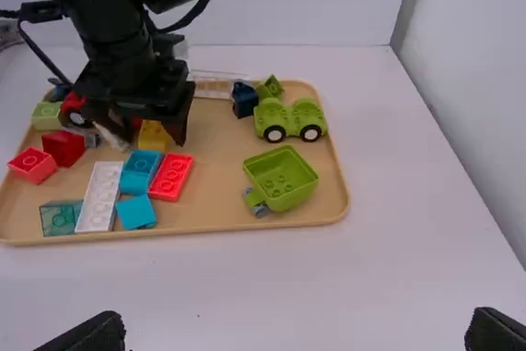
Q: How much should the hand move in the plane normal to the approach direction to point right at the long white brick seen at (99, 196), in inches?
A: left by 8.4, down by 3.7
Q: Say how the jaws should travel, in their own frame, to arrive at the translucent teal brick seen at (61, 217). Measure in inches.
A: left by 9.5, down by 4.2, forward by 9.8
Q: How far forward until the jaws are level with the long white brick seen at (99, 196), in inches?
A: 10.9
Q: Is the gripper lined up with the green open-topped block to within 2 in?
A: nope
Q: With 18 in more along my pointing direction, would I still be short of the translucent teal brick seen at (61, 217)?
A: nope
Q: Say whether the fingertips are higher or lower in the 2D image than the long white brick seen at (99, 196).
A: lower
